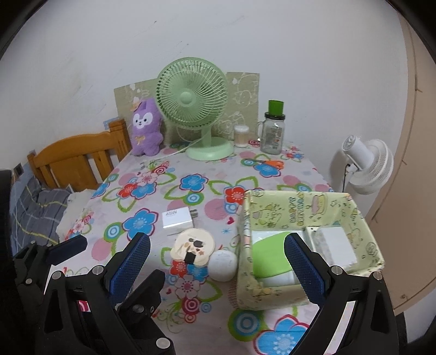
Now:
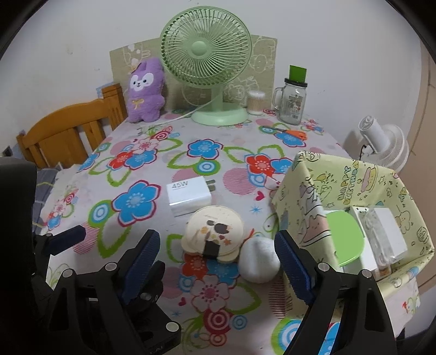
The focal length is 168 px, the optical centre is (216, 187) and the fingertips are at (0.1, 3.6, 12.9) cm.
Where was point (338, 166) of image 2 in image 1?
[283, 198]
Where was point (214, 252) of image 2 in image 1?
[191, 259]
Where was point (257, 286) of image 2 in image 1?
[220, 284]
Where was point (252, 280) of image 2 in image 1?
[217, 279]
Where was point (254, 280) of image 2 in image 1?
[218, 279]
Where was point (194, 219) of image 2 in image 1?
[180, 237]
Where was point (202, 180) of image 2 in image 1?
[187, 210]
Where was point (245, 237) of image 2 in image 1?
[214, 250]
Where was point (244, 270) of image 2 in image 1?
[211, 272]
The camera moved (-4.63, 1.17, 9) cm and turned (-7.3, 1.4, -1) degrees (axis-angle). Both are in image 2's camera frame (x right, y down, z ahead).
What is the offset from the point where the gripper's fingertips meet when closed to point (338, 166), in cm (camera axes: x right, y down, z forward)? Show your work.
In image 1: (283, 198)
Lens distortion: too large to triangulate
Depth by eye ≈ 15.7 cm
Right of the camera ≈ 14.2 cm
Down from the camera ≈ -2.3 cm
Offset = (right, down, depth) - fingertips = (14.2, -2.3, 15.7) - (0.1, 3.6, 12.9) = (14.1, -5.9, 2.8) cm
Would the fingertips close on that exact spot? no
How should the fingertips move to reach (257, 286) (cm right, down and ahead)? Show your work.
In image 1: (220, 284)
Lens distortion: too large to triangulate
Depth by eye ≈ 15.5 cm
Right of the camera ≈ 4.4 cm
Down from the camera ≈ 10.7 cm
Offset = (right, down, depth) - fingertips = (4.4, 10.7, 15.5) - (0.1, 3.6, 12.9) = (4.3, 7.1, 2.6) cm
Would the fingertips close on that exact spot? no
